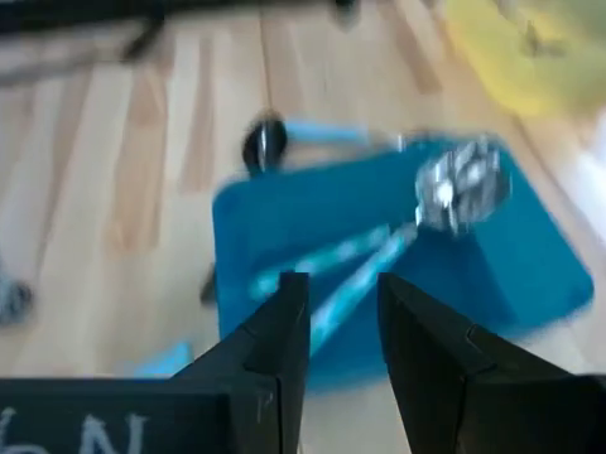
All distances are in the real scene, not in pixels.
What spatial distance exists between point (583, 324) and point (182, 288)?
10.34 inches

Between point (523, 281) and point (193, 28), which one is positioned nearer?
point (523, 281)

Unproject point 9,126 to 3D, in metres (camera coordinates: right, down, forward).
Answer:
(-0.286, -0.098, 0.403)

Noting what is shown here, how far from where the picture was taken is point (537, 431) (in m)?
0.045

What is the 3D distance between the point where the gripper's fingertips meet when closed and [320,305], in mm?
164

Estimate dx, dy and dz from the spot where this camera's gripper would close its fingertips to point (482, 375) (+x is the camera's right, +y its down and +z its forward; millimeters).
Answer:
(12, 3, -51)

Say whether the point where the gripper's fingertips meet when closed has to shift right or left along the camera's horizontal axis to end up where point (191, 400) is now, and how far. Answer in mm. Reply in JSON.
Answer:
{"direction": "left", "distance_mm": 23}

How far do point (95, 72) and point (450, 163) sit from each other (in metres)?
0.391

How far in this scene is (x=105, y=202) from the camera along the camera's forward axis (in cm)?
33.8

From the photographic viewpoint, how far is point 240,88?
412 mm

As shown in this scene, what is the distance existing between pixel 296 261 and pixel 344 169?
0.243 ft

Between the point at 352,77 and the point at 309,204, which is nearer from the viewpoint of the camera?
the point at 309,204

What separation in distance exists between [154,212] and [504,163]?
25.5cm

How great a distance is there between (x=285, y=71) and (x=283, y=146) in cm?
12.6

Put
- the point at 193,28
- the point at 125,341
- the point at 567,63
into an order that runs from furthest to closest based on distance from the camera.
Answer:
the point at 193,28 → the point at 567,63 → the point at 125,341

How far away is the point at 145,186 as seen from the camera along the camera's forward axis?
0.345 m

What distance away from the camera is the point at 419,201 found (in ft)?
0.845

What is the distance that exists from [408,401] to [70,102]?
17.82 inches

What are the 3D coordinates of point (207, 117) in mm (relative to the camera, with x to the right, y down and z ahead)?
(-90, -103, 390)

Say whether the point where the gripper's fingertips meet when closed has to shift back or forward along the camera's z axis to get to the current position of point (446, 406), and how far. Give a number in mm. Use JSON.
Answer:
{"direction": "back", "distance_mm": 42}

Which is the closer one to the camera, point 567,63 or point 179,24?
point 567,63

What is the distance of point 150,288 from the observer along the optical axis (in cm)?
28.9

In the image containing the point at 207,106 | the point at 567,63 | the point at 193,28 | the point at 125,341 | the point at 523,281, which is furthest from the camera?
the point at 193,28

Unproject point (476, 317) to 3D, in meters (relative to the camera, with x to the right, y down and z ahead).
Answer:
(0.110, 0.057, 0.258)

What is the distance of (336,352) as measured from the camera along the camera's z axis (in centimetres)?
25.1

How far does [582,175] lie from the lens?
1.042 ft

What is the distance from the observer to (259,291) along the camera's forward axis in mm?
277
